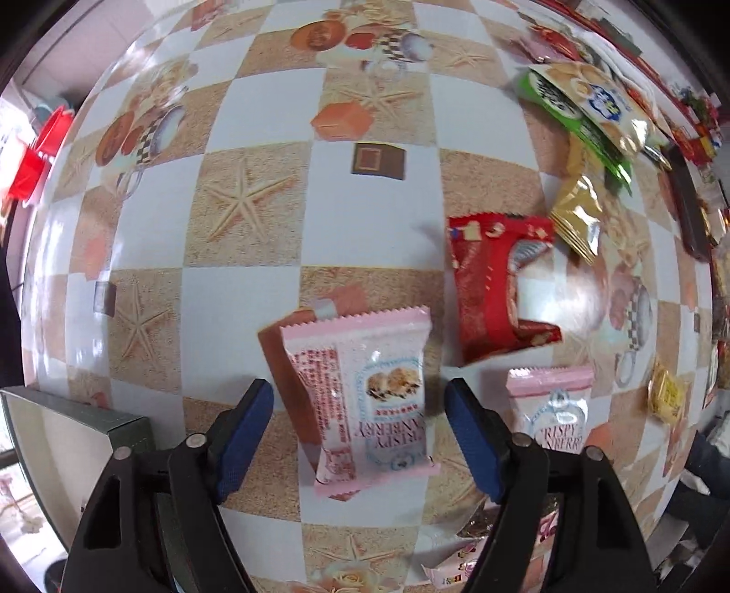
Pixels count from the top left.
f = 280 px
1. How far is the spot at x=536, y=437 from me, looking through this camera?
0.101 m
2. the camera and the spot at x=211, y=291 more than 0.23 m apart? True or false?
False
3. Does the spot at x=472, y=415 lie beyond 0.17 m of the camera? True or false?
False
